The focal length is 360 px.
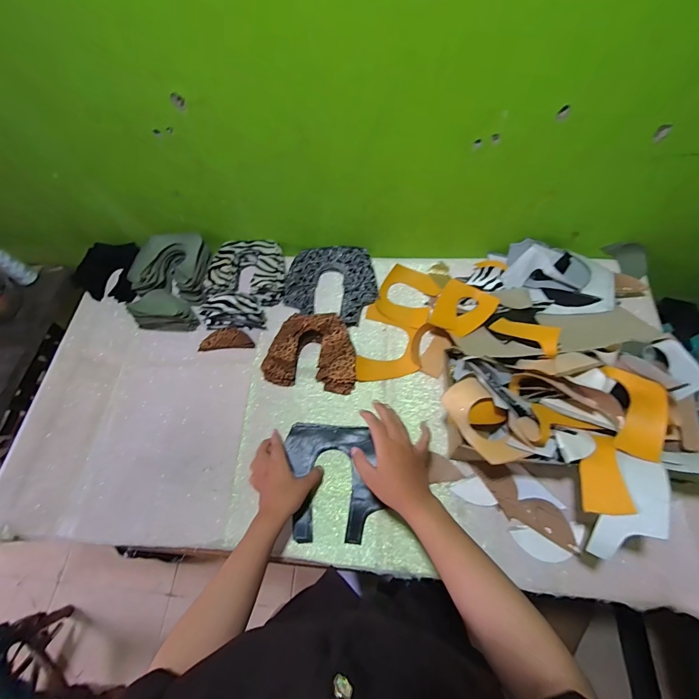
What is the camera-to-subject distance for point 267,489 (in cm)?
53.4

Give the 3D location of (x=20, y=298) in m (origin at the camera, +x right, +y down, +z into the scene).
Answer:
(-0.767, -0.119, 0.830)

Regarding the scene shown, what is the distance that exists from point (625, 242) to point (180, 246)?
0.936 meters

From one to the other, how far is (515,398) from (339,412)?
29.9 cm

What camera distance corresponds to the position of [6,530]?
2.007 ft

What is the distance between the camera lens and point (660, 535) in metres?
0.411

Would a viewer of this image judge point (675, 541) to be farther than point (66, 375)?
No

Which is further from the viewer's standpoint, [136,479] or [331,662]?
[136,479]

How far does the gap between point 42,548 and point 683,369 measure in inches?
79.16

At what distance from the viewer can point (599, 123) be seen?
1.680 feet

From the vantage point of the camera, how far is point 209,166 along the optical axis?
66.7cm

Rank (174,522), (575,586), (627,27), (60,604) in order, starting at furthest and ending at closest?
(60,604) → (174,522) → (575,586) → (627,27)

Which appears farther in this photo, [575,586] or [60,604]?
[60,604]

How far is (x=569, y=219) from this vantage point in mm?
668

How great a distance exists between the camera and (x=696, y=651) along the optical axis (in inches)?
24.40

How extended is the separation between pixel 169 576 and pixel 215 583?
3.462 ft

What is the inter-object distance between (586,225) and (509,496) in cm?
52.6

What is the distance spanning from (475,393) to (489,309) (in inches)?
8.77

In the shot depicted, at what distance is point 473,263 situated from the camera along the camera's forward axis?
0.746m

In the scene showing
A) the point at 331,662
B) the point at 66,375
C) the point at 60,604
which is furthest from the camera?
the point at 60,604

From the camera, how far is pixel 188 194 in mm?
736

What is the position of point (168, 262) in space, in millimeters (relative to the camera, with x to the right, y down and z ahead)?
(-407, -195, 798)

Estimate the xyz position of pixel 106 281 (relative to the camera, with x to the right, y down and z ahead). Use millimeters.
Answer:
(-558, -156, 819)
